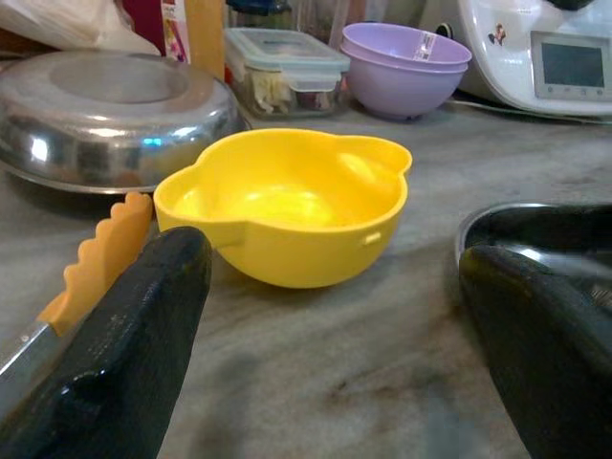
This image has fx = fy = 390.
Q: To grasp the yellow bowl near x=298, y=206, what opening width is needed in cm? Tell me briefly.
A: 10.7 centimeters wide.
